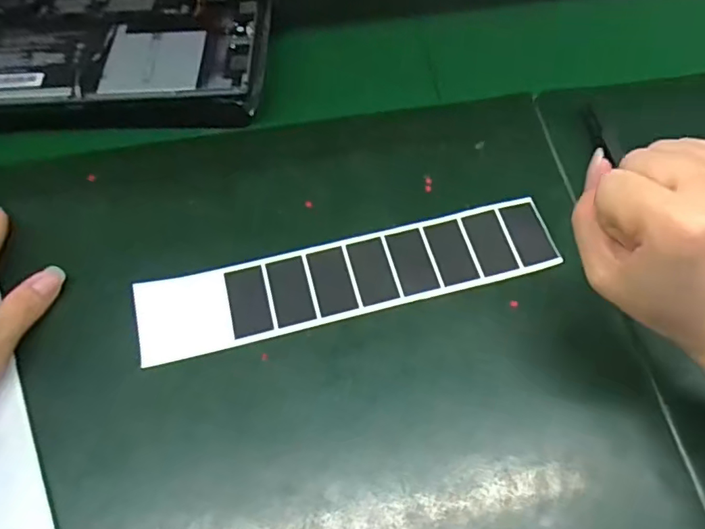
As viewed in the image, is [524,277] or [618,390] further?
[524,277]

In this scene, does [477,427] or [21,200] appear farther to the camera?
[21,200]

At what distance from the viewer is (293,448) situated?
296mm

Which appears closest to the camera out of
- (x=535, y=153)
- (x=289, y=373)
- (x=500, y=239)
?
(x=289, y=373)

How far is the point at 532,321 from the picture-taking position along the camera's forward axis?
324mm

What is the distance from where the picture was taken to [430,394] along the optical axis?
12.12 inches

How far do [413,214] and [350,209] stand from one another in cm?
4.4

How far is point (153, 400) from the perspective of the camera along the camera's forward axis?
0.315 metres

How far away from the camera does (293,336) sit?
13.09 inches

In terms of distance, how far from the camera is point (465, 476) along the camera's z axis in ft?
0.919

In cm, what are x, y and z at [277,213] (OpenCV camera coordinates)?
(-5.0, -3.2, 38.6)

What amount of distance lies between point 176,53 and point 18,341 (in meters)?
0.255

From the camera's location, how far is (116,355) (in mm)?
331

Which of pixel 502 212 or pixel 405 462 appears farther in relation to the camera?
pixel 502 212

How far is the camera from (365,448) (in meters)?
0.292

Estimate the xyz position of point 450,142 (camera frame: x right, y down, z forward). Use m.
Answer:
(0.074, -0.087, 0.410)

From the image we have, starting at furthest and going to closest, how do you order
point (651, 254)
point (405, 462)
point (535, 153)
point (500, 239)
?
point (535, 153) > point (500, 239) > point (405, 462) > point (651, 254)

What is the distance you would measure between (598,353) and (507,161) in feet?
0.518

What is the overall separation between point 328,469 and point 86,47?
39.3cm

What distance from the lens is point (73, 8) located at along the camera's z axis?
0.507 m

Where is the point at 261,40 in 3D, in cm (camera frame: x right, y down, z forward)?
(-7.0, -17.8, 48.0)

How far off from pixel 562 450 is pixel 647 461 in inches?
1.79

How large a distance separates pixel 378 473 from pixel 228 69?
0.329 meters
